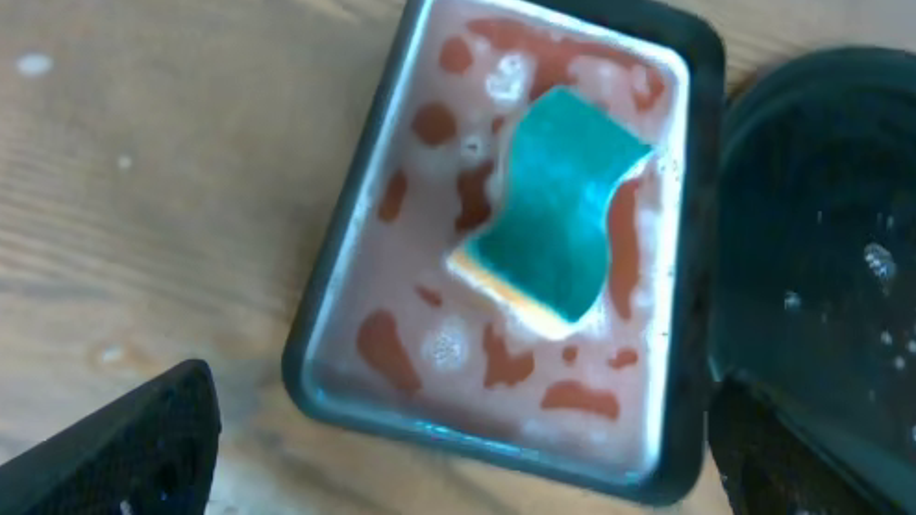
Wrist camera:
- the sponge at (557,210) left/right of gripper: right
- the metal tray at (348,226) left/right of gripper: left
- lens-to-metal tray at (348,226) distance (centimetres): 29.5
- the sponge at (557,210) depth value (centimetres): 29.9
